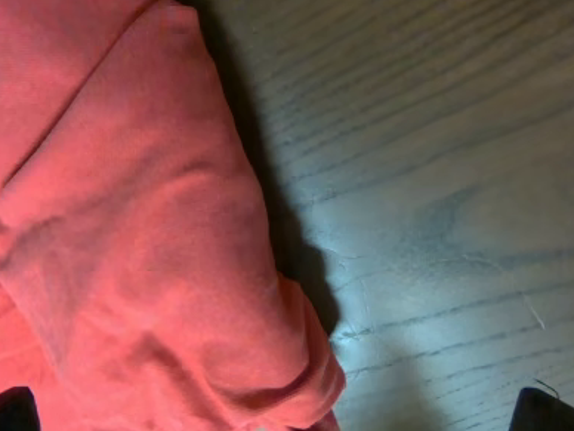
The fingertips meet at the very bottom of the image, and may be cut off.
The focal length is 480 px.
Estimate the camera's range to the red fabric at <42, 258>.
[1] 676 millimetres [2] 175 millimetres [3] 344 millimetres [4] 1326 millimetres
[2] 175 millimetres
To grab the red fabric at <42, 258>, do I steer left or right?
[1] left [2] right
[1] left
